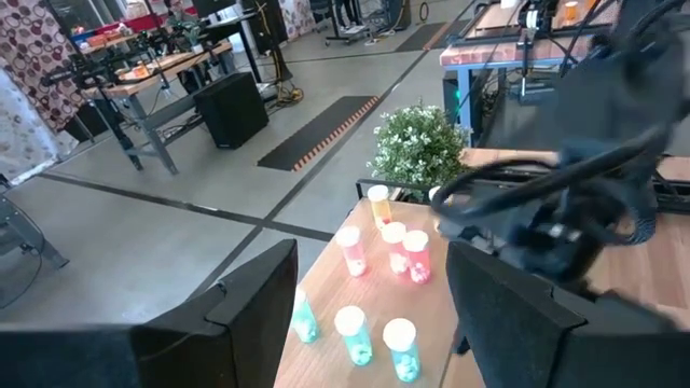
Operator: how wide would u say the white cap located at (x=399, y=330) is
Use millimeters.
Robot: Somewhere near 27 millimeters.
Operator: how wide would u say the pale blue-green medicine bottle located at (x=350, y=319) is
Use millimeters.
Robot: Somewhere near 24 millimeters.
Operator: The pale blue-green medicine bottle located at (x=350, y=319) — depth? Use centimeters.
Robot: The camera is 31.4 centimeters from the pale blue-green medicine bottle located at (x=350, y=319).
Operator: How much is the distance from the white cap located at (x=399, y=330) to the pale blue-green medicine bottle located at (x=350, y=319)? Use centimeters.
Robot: Roughly 4.6 centimeters.
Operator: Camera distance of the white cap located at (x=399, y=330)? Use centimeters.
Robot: Depth: 29.3 centimeters.
